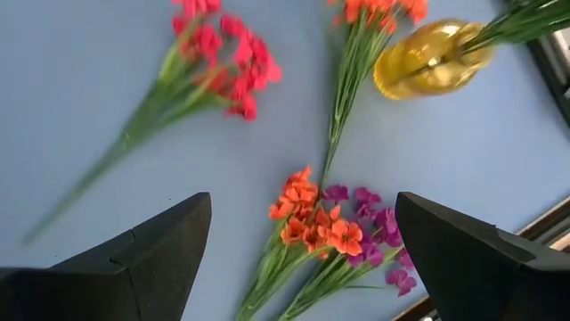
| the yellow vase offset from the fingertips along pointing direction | 16.5 cm. |
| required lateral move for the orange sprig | Right. |
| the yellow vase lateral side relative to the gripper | Right. |
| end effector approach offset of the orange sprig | 17.7 cm. |
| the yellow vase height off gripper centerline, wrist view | 4.9 cm up. |
